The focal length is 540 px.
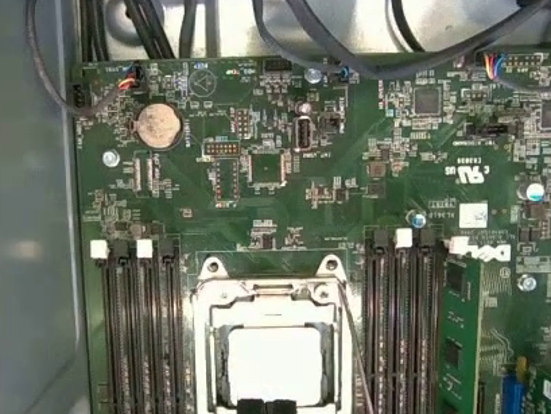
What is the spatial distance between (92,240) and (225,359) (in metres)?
0.084

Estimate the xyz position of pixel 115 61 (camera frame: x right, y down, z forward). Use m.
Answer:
(-0.073, -0.066, 0.240)

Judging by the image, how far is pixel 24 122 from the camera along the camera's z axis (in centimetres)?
19.4

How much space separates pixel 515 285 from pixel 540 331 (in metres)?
0.026

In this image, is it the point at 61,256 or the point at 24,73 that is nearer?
the point at 24,73

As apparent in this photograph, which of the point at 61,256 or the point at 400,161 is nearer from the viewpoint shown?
the point at 61,256

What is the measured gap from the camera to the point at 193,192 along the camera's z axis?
24.8 cm

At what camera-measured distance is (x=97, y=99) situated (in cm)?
24.1

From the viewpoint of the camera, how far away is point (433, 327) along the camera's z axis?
0.255 metres

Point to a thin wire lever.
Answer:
(359,358)

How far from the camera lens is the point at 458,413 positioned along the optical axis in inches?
9.46

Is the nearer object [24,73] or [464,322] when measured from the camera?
[24,73]

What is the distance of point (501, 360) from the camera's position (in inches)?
10.38

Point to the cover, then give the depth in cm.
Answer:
[271, 294], 24.9 cm

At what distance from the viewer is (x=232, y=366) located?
24.9cm

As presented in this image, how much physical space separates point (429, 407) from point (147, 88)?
0.202m

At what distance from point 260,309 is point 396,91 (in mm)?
117

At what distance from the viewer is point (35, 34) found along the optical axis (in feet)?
0.646

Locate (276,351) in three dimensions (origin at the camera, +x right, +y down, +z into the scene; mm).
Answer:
(0, 67, 249)
